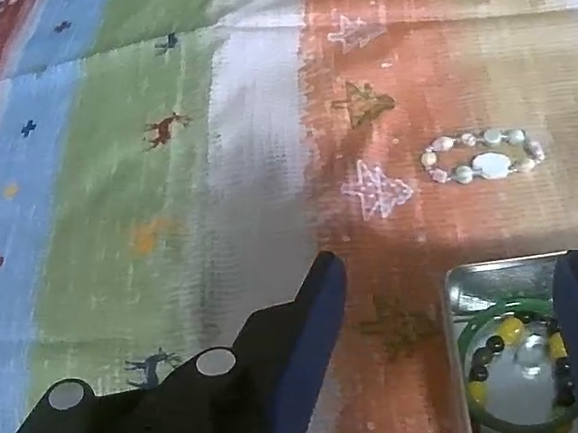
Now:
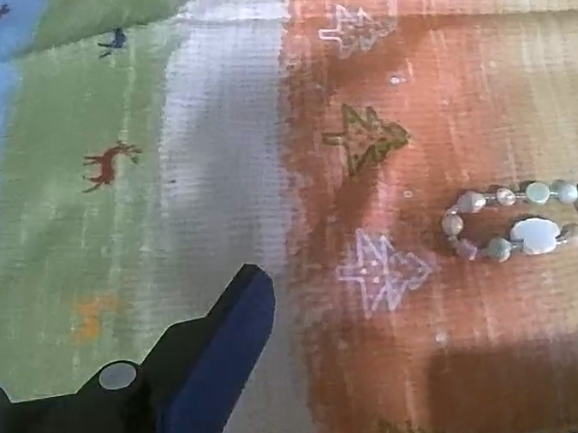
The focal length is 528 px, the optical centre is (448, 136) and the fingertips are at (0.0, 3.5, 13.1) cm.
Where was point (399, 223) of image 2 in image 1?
[388, 159]
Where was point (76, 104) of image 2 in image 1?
[136, 89]
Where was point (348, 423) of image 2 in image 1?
[349, 296]
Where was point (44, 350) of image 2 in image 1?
[103, 266]
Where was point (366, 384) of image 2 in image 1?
[362, 267]
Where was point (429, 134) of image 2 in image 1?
[410, 101]
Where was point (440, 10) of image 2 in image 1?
[418, 18]
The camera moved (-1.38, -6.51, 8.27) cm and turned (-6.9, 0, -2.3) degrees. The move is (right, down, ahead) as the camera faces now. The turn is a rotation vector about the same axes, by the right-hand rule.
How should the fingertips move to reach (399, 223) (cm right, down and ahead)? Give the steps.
Match in image 1: (388, 159)
Lens distortion: small
With the camera's turn undone = (388, 159) rotated by (6.9, 0, 2.3) degrees = (388, 93)
Parallax in y = 93 − 223 = -130 px
Pixels from centre = 93 − 136 = -43 px
Depth = (focal length × move down − pixels from centre × move ahead) / parallax = (528 × (-6.51) − (-43) × 8.27) / (-130) = (-3437.28 − (-355.61)) / (-130) = -3081.67 / (-130) = 23.7 cm
Right of the camera = (x − centre x) × depth / focal length = (399 − 448) × 23.7 / 528 = -2.2 cm
Down from the camera = (y − centre y) × depth / focal length = (223 − 136) × 23.7 / 528 = 3.9 cm
From the fingertips = (right, down, depth) − fingertips = (-2.2, 3.9, 23.7) − (0.0, 3.5, 13.1) = (-2.2, 0.4, 10.6) cm
Between the fingers? no
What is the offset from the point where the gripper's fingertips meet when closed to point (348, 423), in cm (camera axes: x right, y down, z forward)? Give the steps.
Match in image 1: (349, 296)
Lens distortion: too large to triangulate
Estimated depth ≈ 18.6 cm
Right of the camera ≈ -4.0 cm
Down from the camera ≈ 11.5 cm
From the fingertips = (right, down, depth) − fingertips = (-4.0, 11.5, 18.6) − (0.0, 3.5, 13.1) = (-4.0, 8.0, 5.5) cm
Between the fingers? no
